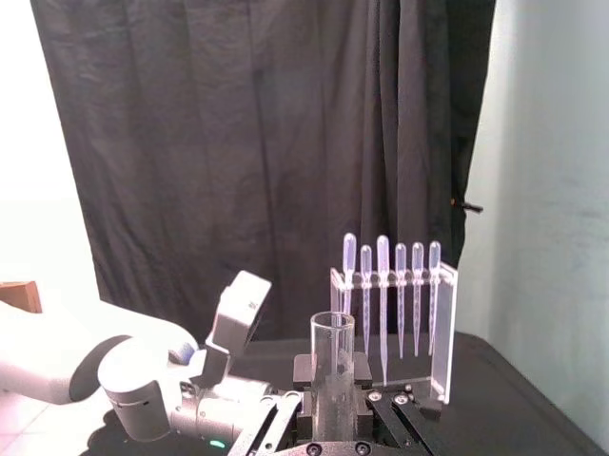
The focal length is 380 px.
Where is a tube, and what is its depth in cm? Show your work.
Location: (333, 420)
Edges: (312, 376), (353, 376)
Size in pixels = 353 - 312 = 41 px
True size ≈ 1.6 cm
Depth = focal length · true size / size in pixels = 380 · 1.6 / 41 = 14.8 cm
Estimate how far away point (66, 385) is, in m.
0.34
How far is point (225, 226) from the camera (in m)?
1.19
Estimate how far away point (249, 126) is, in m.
1.11
